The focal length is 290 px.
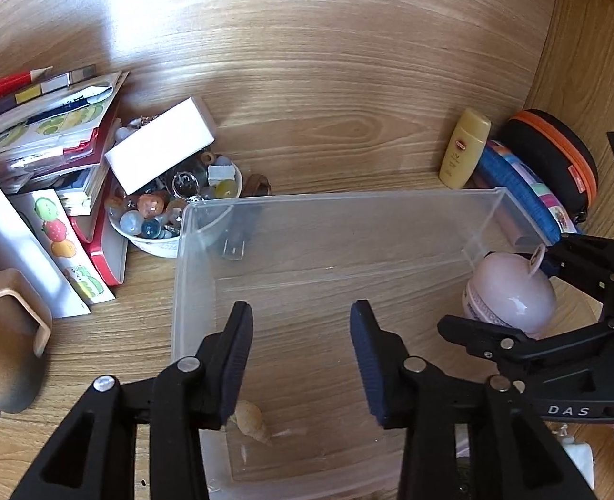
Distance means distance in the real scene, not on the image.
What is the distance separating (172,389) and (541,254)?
183 mm

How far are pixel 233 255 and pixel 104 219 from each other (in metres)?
0.10

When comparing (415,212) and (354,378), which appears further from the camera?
(415,212)

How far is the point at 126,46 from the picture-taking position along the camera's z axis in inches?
6.00

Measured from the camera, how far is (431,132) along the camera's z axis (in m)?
0.32

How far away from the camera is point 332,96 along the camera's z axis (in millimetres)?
248

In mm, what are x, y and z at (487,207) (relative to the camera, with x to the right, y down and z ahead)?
(160, -36, 221)

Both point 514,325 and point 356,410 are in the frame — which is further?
point 356,410

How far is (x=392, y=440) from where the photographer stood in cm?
15.2

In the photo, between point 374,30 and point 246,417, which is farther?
point 374,30

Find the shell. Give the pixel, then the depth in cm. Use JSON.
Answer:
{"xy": [251, 418], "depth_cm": 14.4}

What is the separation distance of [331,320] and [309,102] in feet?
0.63

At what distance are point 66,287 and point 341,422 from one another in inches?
8.14

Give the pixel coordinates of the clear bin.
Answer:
[484, 213]

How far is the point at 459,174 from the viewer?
316 mm

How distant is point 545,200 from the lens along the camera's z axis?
0.24m

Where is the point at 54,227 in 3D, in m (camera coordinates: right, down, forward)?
(-0.154, -0.011, 0.128)

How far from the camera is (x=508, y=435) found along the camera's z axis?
46 millimetres

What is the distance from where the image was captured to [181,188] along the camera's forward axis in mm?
185
